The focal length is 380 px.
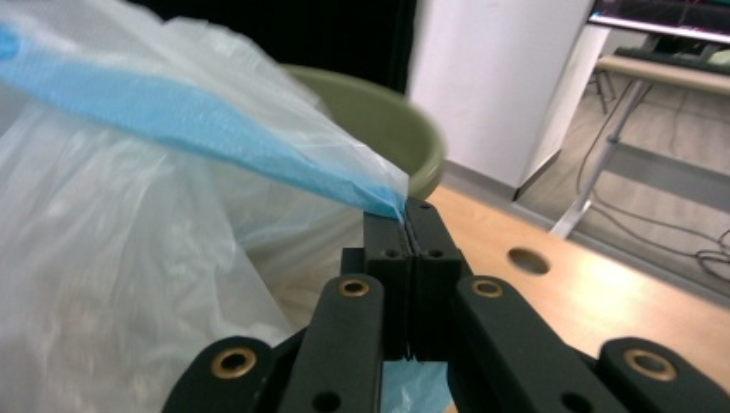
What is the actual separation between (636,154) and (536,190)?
0.48 meters

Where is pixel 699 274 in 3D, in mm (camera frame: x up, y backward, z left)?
(-278, -1508, -1362)

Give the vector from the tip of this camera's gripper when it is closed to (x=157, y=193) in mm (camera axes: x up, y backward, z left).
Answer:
(12, -48, 98)

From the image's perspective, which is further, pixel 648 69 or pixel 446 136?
pixel 446 136

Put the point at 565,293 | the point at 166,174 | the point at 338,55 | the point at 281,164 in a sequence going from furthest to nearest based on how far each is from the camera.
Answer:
the point at 338,55
the point at 565,293
the point at 166,174
the point at 281,164

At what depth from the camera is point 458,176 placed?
6.503ft

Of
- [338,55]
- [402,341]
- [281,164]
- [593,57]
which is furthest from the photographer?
[593,57]

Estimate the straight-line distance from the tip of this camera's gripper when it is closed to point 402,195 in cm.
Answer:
1.1

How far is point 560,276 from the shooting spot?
43.1cm

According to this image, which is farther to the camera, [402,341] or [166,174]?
[166,174]

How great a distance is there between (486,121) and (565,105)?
44.9 cm

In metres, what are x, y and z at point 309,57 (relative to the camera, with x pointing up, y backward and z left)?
(0.630, -1.586, 0.234)

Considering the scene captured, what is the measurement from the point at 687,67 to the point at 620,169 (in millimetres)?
451

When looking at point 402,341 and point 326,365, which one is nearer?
point 326,365

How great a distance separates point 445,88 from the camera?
185.9cm

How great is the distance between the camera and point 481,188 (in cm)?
189.6

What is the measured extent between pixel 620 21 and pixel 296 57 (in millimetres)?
1272

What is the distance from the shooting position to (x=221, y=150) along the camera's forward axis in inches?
4.41

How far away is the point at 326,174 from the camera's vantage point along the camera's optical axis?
107 mm

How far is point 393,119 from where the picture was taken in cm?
25.6

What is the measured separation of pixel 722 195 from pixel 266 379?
1963 millimetres

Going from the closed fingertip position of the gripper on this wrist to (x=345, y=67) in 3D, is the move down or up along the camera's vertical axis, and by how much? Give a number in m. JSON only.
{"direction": "up", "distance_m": 0.616}

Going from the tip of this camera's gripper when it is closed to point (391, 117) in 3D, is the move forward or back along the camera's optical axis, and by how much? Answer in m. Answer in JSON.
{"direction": "forward", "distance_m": 0.145}

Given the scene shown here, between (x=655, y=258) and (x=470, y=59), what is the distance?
3.854 ft

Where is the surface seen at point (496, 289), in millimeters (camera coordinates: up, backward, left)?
(-16, -71, -25)

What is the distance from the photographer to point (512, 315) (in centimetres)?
6.2

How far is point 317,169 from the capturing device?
0.11m
